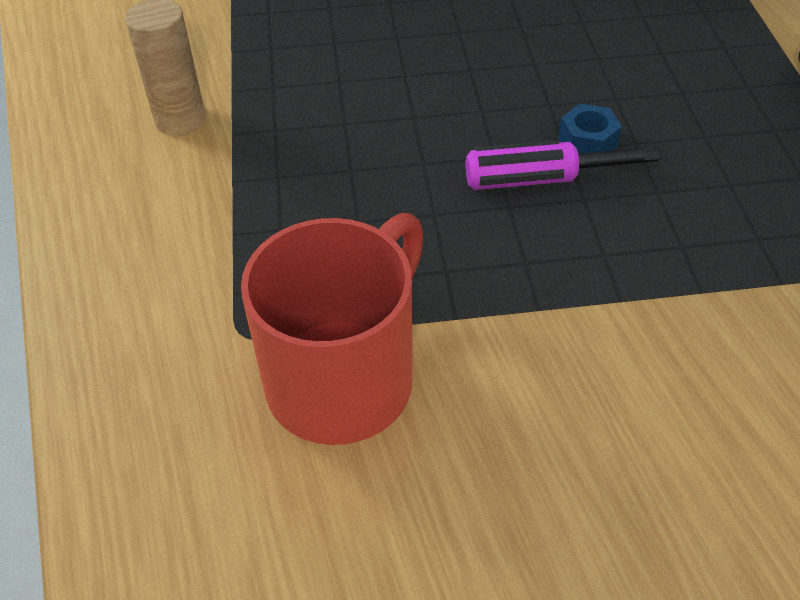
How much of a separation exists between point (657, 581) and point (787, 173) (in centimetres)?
28.4

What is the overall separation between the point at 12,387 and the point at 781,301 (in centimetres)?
108.3

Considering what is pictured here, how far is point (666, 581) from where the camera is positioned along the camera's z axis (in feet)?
1.275

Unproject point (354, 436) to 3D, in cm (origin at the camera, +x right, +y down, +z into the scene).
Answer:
(-2.2, 6.5, 43.0)

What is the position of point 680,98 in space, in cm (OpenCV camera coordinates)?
(18.5, -13.3, 59.8)

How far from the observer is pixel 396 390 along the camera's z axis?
0.425 meters

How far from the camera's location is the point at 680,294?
49.0 cm

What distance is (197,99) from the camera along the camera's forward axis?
0.573 metres

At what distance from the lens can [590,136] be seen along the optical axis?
0.549m

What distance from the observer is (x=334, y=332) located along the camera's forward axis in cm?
47.2

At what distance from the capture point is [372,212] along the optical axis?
53.4 centimetres

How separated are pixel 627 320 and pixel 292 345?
0.195m

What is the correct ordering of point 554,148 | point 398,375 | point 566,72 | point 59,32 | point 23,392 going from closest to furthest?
point 398,375
point 554,148
point 566,72
point 59,32
point 23,392

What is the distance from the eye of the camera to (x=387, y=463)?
1.402 feet

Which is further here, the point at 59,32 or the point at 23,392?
the point at 23,392

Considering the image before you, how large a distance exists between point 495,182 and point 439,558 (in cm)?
22.8

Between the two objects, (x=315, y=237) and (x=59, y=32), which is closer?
(x=315, y=237)
